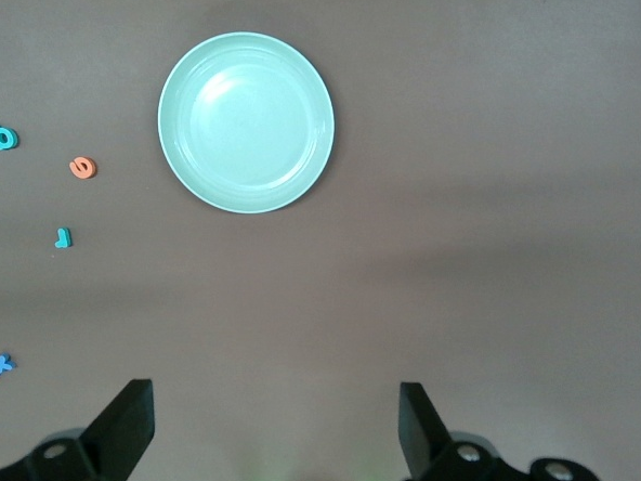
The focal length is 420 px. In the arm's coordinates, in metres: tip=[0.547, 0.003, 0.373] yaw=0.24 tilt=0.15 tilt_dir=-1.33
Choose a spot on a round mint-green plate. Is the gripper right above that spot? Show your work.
Round mint-green plate: at (246, 115)
Spot straight below the gripper: (296, 206)
Gap right in the picture ≈ -0.055 m
Gap up in the picture ≈ 0.110 m
Picture right, in the arm's axes = (cos(yaw), sin(yaw)) = (cos(0.24), sin(0.24)) = (0.971, 0.238)
Picture up, in the arm's axes = (-sin(yaw), cos(yaw)) = (-0.238, 0.971)
Move = gap right * picture right + gap up * picture up = -0.055 * (0.971, 0.238) + 0.110 * (-0.238, 0.971) = (-0.080, 0.094) m
Goal = tip + move = (0.547, 0.003) + (-0.080, 0.094) = (0.467, 0.097) m
Distance to move = sqrt((-0.080)^2 + 0.094^2) = 0.123 m
Lined up (within 0.02 m)? 0.123 >= 0.02, so no
